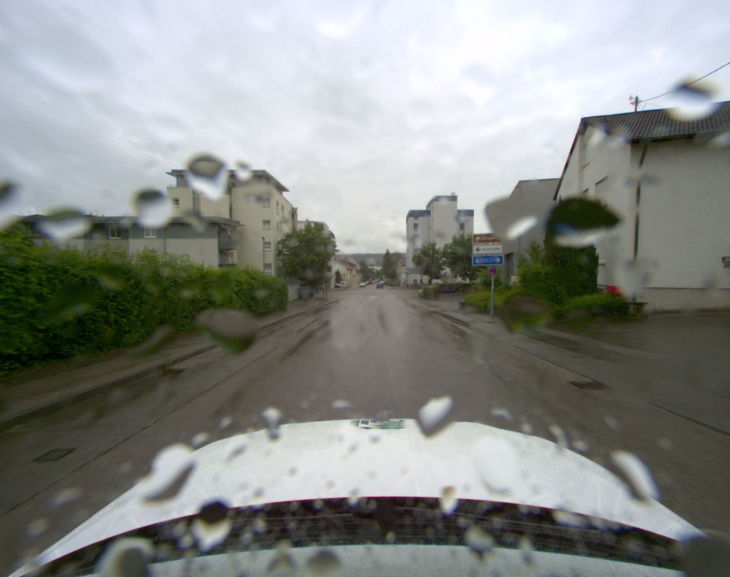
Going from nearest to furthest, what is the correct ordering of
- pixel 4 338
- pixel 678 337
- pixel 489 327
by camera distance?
pixel 4 338 < pixel 678 337 < pixel 489 327

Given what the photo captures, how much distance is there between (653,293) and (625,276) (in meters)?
1.20

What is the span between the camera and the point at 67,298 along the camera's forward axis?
6.67m

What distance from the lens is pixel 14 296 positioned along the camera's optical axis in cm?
573

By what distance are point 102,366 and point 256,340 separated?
400 cm

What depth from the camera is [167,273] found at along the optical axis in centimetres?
1047

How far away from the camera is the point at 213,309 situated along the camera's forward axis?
1270 centimetres

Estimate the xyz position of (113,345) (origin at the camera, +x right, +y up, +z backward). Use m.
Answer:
(-6.02, -1.34, -8.26)

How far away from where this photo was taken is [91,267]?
7.60 metres

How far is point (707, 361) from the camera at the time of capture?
6058 millimetres

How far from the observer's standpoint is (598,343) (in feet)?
27.6

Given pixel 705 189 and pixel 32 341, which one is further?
pixel 705 189

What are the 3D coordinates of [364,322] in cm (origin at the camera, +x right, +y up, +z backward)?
(-4, -151, -1498)

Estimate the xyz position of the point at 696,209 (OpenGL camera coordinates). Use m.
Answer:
(13.05, 3.06, -13.05)

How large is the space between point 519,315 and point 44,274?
15115mm

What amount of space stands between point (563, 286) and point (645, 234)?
3.84 meters

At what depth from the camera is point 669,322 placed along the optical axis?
431 inches

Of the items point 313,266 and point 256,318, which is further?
point 313,266

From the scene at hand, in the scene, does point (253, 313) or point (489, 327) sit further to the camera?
point (253, 313)

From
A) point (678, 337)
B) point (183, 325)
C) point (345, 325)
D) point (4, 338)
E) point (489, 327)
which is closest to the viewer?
point (4, 338)

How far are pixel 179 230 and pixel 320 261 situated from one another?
15.4 m

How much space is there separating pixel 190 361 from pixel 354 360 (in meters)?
3.62

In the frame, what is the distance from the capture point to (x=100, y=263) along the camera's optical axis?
25.8 ft
